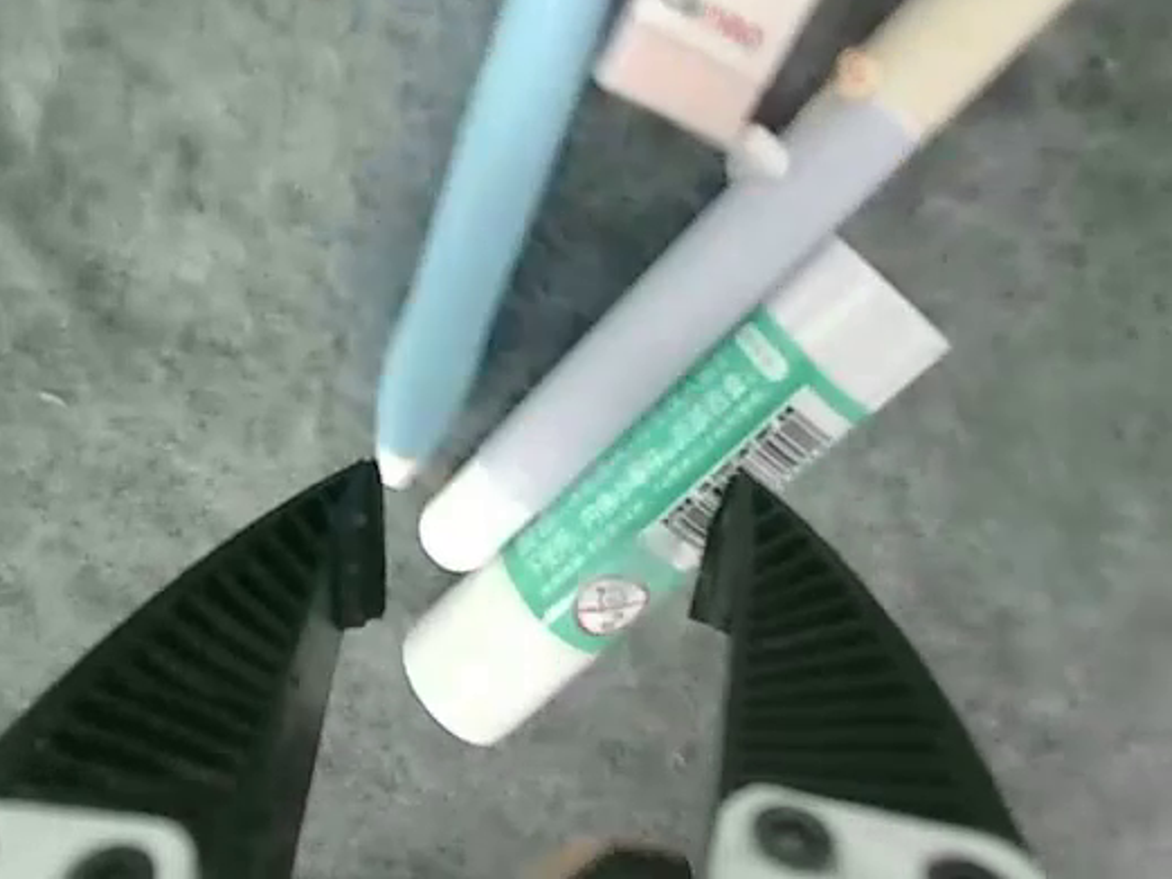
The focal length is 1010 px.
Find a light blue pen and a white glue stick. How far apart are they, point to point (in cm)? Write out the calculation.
Light blue pen: pixel (520, 115), depth ≈ 11.8 cm
White glue stick: pixel (678, 475), depth ≈ 13.8 cm
Gap across the image ≈ 5.0 cm
Depth gap = 13.8 - 11.8 = 2.0 cm
Distance = √(gap across the image² + depth gap²) = √(5.0² + 2.0²) = 5.4 cm
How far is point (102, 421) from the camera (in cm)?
14.0
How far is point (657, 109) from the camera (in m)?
0.12
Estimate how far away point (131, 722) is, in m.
0.09
